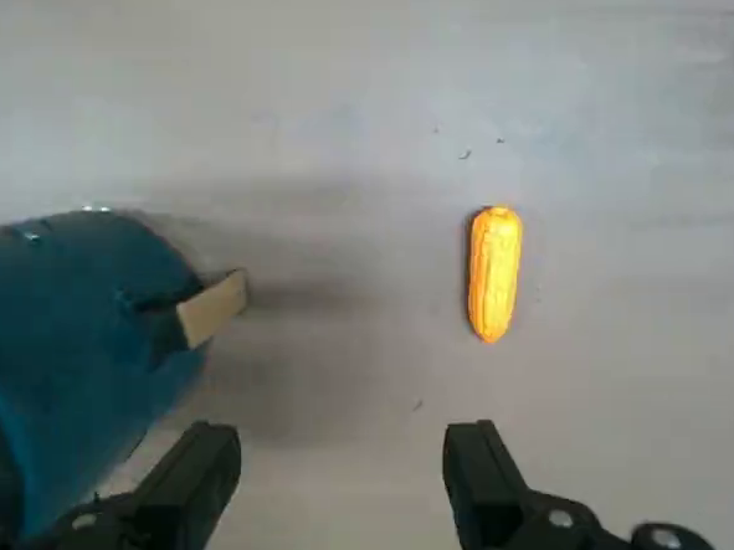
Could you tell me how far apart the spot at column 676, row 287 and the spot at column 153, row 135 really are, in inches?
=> 21.2 in
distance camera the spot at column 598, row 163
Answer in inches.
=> 17.9 in
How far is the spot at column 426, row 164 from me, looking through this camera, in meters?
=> 0.460 m
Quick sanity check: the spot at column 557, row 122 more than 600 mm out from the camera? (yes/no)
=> no
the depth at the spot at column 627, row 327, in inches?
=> 19.3 in
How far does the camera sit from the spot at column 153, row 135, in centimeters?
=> 46.1 cm
